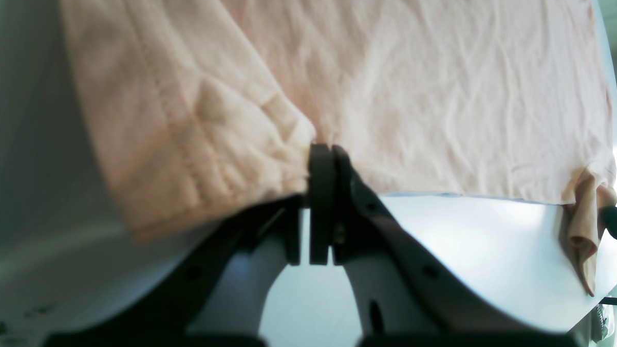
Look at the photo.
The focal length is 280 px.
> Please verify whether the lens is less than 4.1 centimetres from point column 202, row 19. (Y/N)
N
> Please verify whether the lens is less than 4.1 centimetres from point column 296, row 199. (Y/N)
N
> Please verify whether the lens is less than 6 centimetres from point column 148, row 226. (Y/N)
N
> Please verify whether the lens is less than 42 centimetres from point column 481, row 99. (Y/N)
Y
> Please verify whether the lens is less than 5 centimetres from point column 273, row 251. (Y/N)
N
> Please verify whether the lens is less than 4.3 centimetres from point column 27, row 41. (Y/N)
N
